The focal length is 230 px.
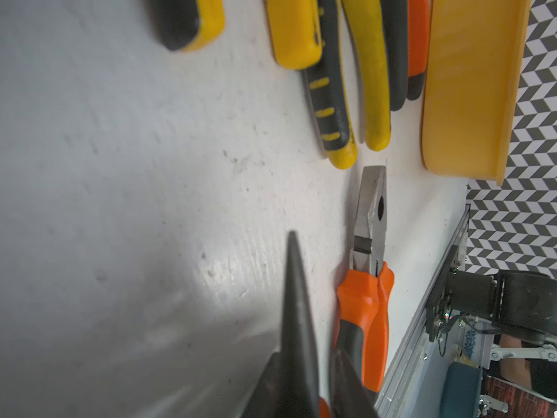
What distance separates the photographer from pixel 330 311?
5.27 inches

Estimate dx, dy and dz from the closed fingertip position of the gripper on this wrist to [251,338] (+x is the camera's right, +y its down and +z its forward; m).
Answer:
(-0.019, -0.008, 0.001)

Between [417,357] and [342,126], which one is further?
[417,357]

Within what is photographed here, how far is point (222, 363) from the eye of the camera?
3.29 inches

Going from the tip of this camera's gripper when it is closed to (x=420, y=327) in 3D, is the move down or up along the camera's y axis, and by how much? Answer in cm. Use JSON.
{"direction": "down", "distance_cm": 9.0}

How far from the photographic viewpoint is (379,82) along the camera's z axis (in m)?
0.121

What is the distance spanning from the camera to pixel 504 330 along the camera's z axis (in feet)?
0.885

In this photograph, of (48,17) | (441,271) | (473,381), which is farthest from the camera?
(473,381)

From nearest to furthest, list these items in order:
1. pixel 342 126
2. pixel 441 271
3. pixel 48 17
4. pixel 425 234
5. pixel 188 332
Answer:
pixel 48 17 → pixel 188 332 → pixel 342 126 → pixel 425 234 → pixel 441 271

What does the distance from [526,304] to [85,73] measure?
1.399ft

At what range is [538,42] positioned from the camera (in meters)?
0.412

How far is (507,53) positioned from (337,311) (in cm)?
21.2

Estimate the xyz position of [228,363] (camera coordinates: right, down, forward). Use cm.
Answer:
(-1.8, 5.4, 8.5)

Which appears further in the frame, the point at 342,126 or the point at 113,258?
the point at 342,126

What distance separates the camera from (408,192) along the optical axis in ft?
0.699

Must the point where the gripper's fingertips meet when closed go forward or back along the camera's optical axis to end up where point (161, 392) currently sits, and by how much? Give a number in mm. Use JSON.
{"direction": "back", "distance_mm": 22}

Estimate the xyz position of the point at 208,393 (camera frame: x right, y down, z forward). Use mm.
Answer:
(-24, 60, 80)

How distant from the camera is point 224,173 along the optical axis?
0.262 feet

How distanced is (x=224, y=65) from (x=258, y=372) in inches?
4.26

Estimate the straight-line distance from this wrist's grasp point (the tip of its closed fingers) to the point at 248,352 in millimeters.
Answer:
20

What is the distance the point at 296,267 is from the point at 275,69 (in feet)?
0.249

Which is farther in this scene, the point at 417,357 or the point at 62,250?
the point at 417,357

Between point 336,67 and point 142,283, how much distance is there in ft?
0.317

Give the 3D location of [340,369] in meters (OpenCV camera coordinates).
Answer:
(0.020, 0.049, 0.071)

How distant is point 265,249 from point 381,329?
0.095m

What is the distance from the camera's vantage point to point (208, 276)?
0.078 metres

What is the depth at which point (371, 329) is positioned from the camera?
0.136 m
